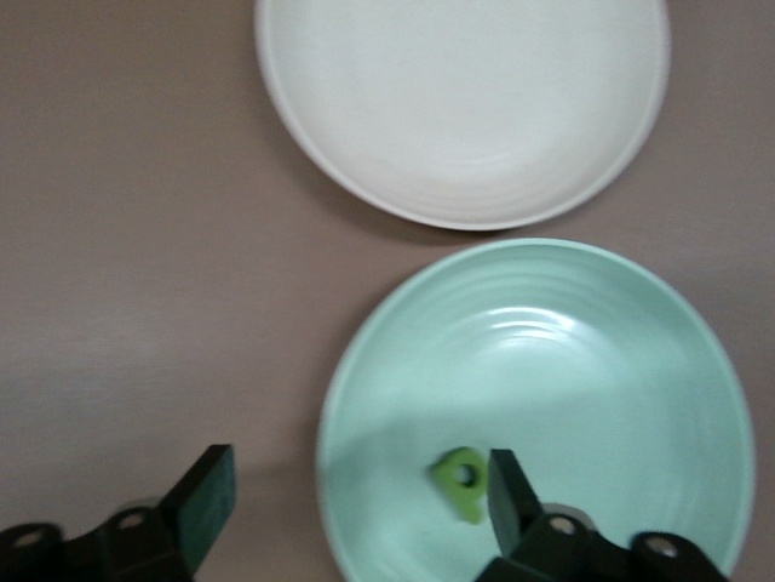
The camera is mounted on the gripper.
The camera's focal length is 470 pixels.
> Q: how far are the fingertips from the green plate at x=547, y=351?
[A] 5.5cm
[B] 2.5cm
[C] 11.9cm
[C]
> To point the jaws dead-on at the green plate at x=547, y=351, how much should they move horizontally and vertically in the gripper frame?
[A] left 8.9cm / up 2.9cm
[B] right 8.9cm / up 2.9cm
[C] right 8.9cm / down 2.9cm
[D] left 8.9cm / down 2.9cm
[B]
